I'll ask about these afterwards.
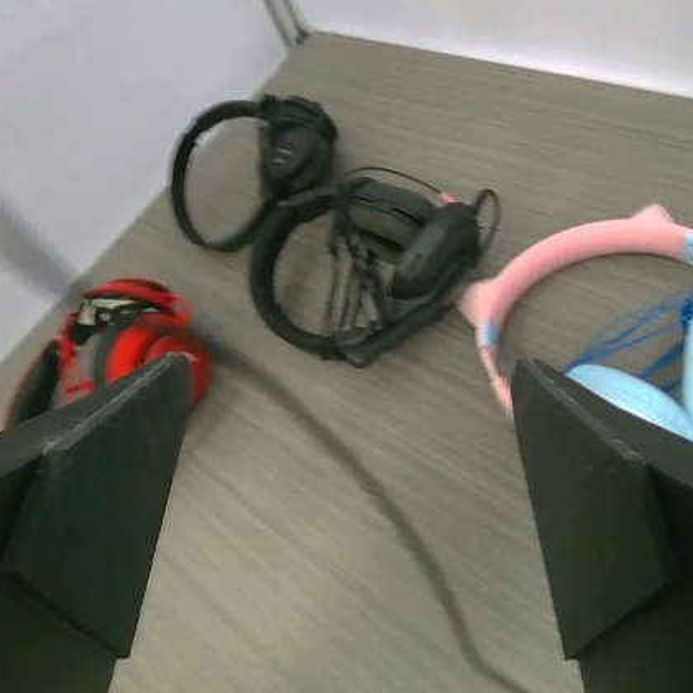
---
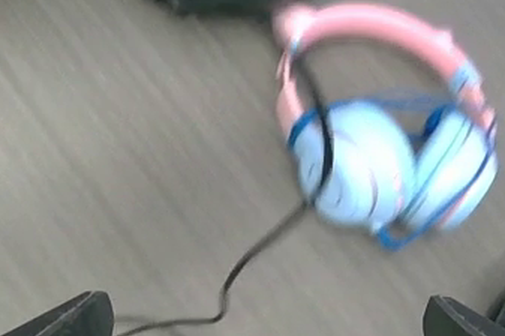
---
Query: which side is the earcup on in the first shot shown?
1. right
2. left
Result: 1
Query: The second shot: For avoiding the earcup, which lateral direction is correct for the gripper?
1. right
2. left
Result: 2
